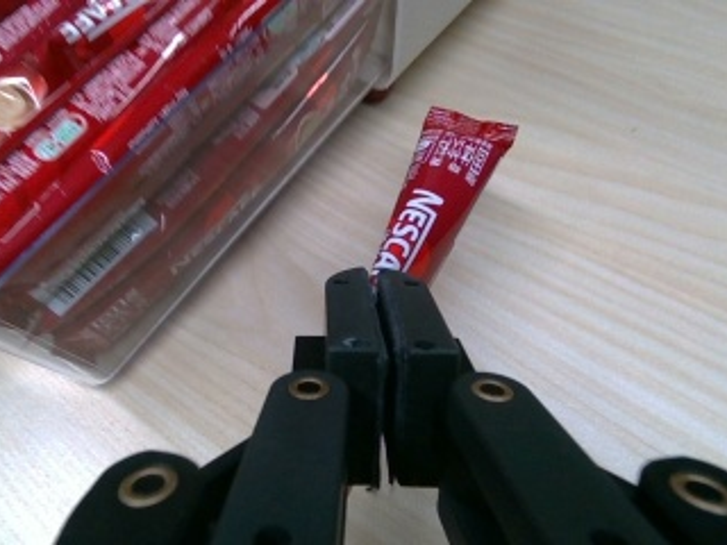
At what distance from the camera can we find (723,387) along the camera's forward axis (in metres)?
0.151

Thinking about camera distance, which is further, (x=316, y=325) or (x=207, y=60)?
(x=316, y=325)

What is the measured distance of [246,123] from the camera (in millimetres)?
137

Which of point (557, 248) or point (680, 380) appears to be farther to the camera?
point (557, 248)

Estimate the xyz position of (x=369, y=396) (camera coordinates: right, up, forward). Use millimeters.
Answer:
(1, -19, 77)

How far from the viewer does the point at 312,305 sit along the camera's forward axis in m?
0.160

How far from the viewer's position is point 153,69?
0.385 ft

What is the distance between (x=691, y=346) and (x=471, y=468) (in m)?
0.128

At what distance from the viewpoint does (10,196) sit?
9.9 cm

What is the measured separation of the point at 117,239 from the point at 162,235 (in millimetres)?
14

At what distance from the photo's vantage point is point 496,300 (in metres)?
0.163

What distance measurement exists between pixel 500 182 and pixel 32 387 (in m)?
0.173

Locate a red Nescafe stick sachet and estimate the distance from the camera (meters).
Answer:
[437, 189], 0.131 meters

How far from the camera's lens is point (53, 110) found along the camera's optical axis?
0.108 metres

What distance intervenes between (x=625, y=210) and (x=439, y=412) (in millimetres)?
143

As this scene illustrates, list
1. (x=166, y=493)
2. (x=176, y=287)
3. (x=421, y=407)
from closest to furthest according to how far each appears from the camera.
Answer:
(x=166, y=493) < (x=421, y=407) < (x=176, y=287)

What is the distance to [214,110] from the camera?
122mm

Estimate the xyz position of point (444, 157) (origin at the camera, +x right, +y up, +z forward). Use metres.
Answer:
(0.022, 0.031, 0.137)
